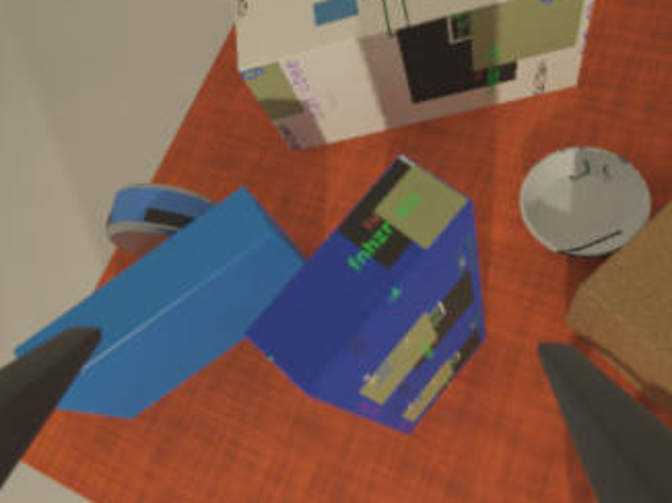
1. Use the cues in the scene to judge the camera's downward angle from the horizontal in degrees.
66
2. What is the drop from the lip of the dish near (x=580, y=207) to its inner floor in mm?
14
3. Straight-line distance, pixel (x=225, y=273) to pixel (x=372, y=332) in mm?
172
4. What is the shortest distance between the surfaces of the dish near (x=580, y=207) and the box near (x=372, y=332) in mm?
70
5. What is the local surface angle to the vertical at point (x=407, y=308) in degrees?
0
